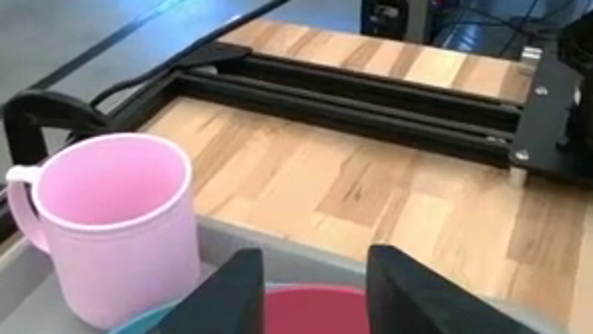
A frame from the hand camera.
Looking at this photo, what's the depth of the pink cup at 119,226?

Along the camera's viewing axis, the pink cup at 119,226 is 12.6 in out.

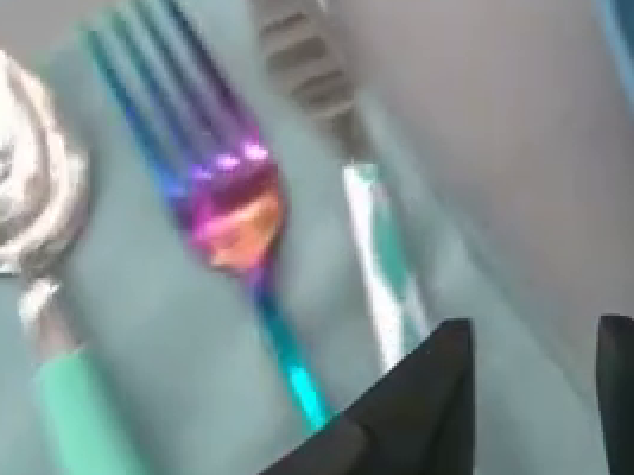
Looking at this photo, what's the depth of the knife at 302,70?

Along the camera's viewing axis, the knife at 302,70 is 7.1 in out.

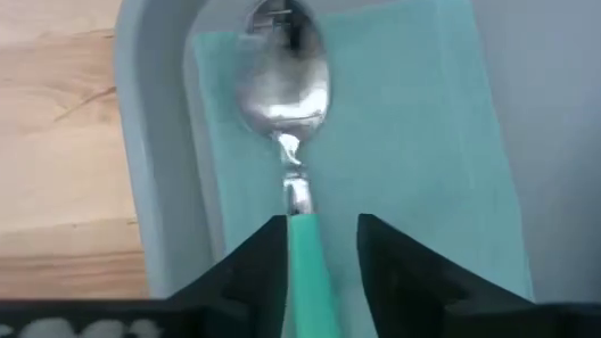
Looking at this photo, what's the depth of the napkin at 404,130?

Along the camera's viewing axis, the napkin at 404,130 is 6.1 in out.

